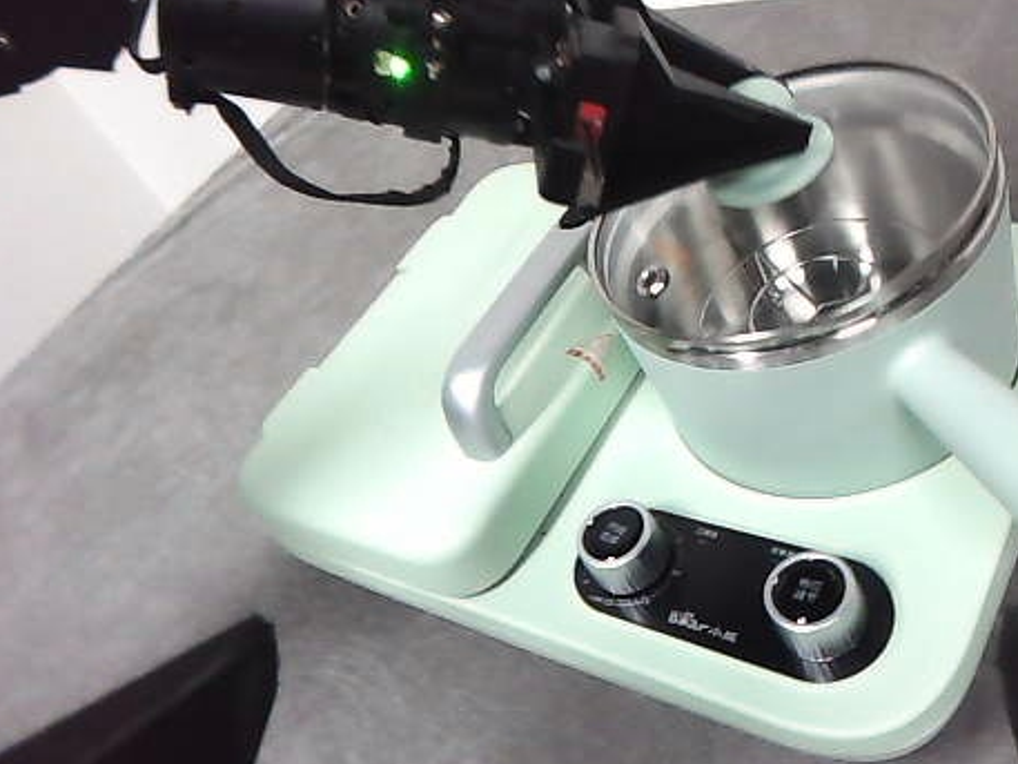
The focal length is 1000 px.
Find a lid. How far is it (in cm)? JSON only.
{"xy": [711, 283], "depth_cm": 39.5}
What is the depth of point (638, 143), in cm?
33.4
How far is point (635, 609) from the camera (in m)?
0.396
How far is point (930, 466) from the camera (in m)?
0.388
